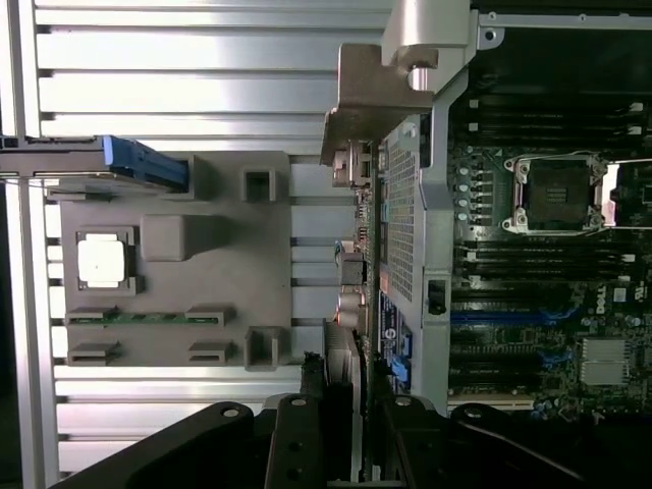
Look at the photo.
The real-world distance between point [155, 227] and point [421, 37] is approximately 0.188 m.
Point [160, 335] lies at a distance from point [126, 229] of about 0.107 m.
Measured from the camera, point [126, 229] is 0.371 m away.
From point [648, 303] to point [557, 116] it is 0.201 m.
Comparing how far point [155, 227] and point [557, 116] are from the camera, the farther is point [557, 116].
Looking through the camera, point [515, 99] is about 0.363 m away.
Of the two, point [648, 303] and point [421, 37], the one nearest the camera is point [421, 37].
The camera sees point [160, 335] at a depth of 0.390 m.
